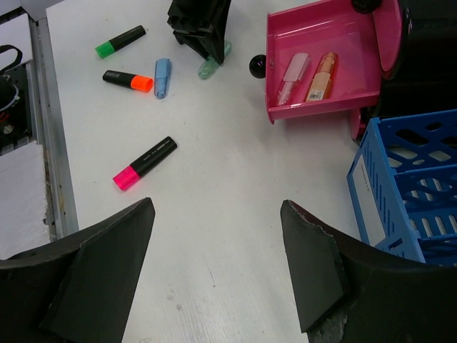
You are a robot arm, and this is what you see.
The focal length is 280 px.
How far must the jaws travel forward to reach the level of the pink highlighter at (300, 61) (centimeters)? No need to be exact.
about 26 cm

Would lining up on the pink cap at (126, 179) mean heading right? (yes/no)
no

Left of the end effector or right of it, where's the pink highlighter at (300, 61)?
right

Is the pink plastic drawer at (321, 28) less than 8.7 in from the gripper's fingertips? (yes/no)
no

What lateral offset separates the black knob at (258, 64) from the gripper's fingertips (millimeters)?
right by 43 mm

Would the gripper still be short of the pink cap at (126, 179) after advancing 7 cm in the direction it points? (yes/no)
yes

